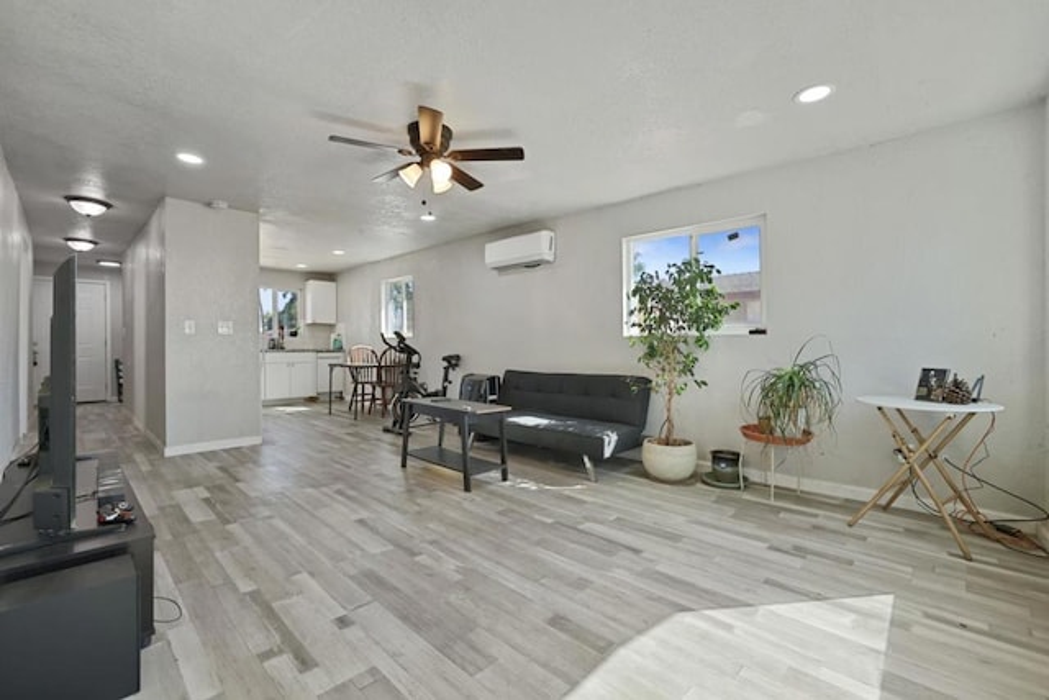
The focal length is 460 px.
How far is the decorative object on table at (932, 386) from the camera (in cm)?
265.2
